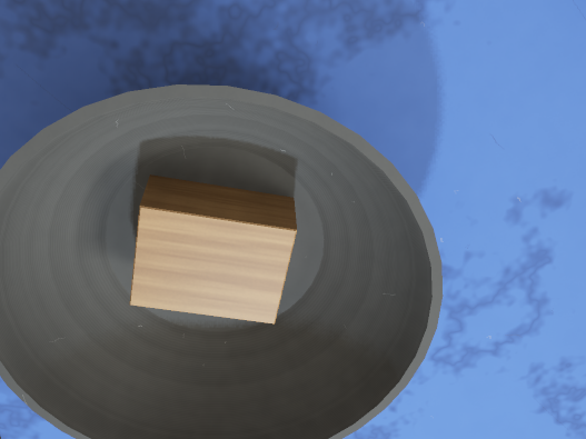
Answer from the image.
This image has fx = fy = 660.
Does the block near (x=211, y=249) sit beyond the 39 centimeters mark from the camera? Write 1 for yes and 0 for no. 0
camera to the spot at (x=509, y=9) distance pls Estimated at 18.7 centimeters.
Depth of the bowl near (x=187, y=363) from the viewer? The camera is 23.2 centimeters from the bowl near (x=187, y=363).
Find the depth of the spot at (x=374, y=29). I'd estimate 18.8 centimeters.
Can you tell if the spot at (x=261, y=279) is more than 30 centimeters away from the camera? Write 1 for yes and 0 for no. 0
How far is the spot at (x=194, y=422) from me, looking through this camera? The camera is 22.5 centimeters from the spot at (x=194, y=422).
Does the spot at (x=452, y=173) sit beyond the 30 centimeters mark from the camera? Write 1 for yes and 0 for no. 0
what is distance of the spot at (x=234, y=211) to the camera I'd say 19.3 centimeters.
